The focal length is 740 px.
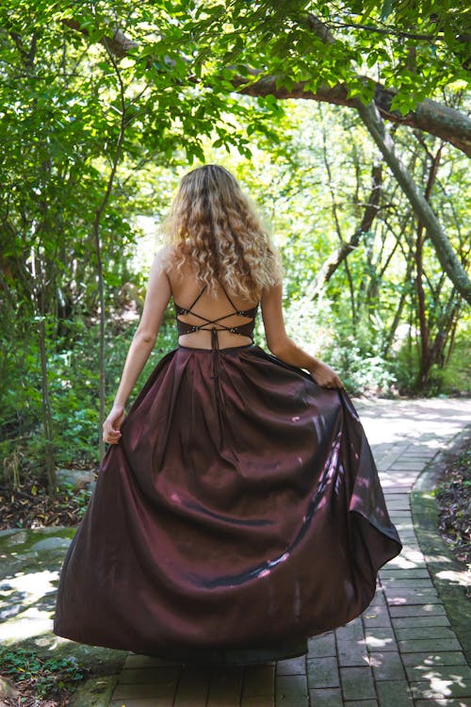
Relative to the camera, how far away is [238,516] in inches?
108

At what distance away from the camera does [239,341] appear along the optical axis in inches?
122

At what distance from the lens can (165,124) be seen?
4672 mm

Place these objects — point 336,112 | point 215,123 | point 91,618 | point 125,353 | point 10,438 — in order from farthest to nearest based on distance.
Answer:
1. point 336,112
2. point 125,353
3. point 10,438
4. point 215,123
5. point 91,618

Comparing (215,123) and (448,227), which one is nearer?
(215,123)

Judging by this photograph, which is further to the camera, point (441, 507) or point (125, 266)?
point (125, 266)

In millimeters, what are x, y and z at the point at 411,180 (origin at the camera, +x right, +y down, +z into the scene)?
(1610, -1584, 6797)

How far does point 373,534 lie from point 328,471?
0.30 meters

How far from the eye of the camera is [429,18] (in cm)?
370

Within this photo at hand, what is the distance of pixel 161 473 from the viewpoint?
2.80 m

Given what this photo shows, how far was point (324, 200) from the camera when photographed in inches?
449

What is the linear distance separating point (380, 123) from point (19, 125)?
3616 mm

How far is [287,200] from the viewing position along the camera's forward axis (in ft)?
34.2

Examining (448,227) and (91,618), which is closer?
(91,618)

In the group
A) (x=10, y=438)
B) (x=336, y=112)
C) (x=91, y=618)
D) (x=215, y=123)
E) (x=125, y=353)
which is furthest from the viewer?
(x=336, y=112)

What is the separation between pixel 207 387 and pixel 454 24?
1802 millimetres

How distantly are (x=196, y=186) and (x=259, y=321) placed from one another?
684 centimetres

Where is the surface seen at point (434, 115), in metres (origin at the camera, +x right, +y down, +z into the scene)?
(1.50, -1.79, 5.59)

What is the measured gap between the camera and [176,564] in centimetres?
268

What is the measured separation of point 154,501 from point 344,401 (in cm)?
91

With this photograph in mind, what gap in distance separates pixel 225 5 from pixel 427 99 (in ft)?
9.77

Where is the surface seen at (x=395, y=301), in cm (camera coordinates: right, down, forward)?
(272, -89, 1266)

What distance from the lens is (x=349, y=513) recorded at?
9.16 ft
